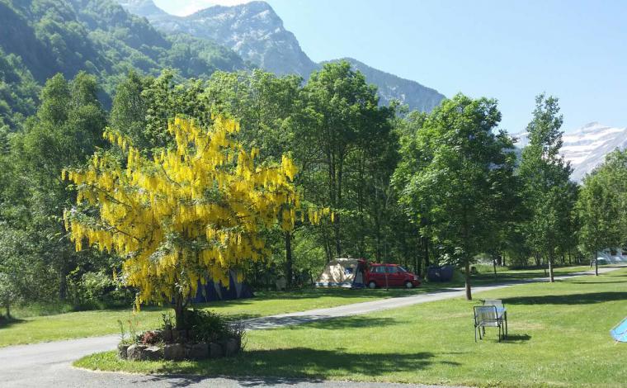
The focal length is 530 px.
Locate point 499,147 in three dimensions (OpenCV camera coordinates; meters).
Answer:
(9.50, -2.38, 27.20)

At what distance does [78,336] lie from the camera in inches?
730

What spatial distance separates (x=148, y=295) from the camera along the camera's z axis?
13.4 meters

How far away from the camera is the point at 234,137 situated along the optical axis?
106 feet

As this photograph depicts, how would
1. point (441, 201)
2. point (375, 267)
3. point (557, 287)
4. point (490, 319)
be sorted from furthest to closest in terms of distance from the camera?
point (375, 267)
point (557, 287)
point (441, 201)
point (490, 319)

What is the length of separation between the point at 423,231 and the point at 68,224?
19.1 m

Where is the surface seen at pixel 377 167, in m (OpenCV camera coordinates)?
(5.98, -2.51, 49.81)

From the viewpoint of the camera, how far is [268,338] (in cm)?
1617

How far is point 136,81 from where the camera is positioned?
4600 cm

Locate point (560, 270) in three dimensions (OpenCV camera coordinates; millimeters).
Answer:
(29833, 9214, 64312)

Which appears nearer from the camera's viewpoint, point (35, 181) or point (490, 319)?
point (490, 319)

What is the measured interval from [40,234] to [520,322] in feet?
87.5

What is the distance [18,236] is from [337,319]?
19632mm

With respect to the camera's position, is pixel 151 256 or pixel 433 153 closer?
pixel 151 256

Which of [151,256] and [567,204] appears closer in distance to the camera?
[151,256]

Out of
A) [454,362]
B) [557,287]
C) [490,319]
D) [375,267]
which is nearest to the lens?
[454,362]

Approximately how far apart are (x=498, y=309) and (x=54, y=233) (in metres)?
25.8

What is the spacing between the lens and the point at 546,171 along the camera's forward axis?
38312mm

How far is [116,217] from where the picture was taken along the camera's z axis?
13133 mm

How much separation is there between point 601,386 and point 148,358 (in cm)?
968

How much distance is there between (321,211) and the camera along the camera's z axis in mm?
15281

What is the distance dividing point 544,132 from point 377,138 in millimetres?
13683

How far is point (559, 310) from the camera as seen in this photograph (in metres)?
20.6
